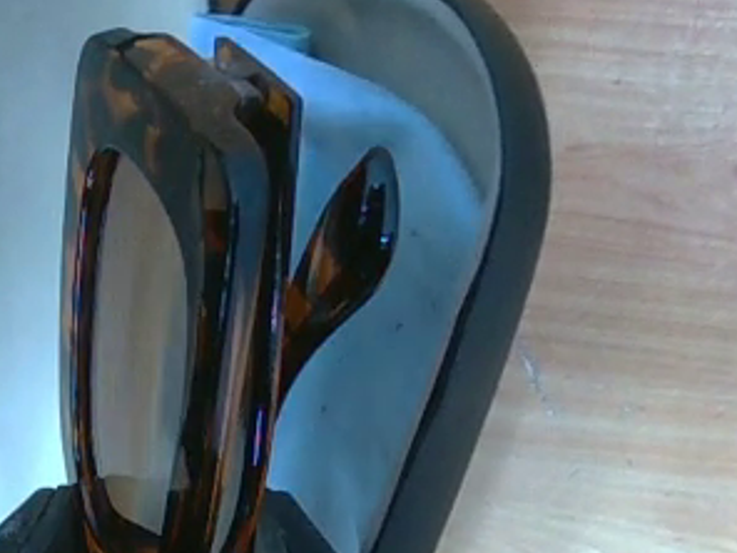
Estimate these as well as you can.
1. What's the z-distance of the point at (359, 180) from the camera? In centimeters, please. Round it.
12 centimeters
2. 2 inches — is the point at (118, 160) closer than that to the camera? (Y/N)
N
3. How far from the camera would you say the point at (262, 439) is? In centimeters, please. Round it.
12 centimeters
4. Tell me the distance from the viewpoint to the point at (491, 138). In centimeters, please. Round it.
12 centimeters
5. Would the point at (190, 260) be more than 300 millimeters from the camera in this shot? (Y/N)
N
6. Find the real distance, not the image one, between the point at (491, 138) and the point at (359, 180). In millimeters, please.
15 millimeters
